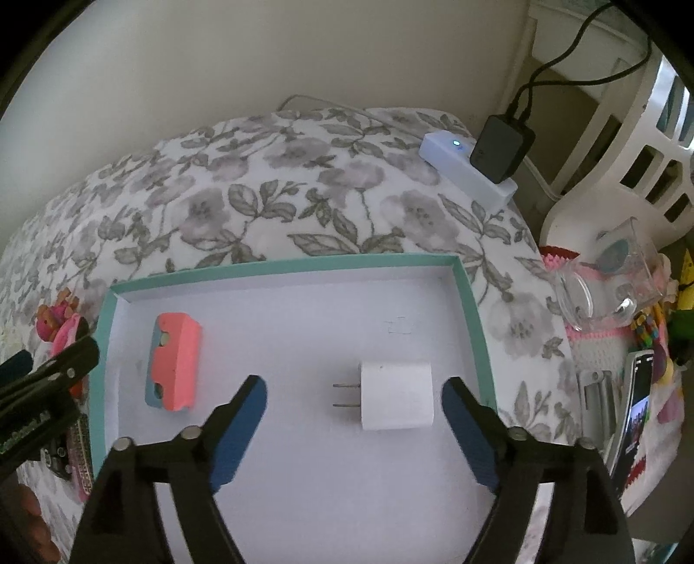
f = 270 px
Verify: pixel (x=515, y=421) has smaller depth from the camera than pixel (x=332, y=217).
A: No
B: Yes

B: Yes

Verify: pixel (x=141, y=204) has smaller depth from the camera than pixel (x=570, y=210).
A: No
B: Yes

A: No

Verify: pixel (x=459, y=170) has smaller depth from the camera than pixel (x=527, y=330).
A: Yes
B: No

B: No

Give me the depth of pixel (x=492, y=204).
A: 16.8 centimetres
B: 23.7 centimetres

B: 23.7 centimetres

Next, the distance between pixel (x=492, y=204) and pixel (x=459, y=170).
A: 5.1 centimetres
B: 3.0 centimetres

A: 5.1 centimetres

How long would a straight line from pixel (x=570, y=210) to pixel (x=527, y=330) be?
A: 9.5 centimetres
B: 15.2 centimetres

B: 15.2 centimetres

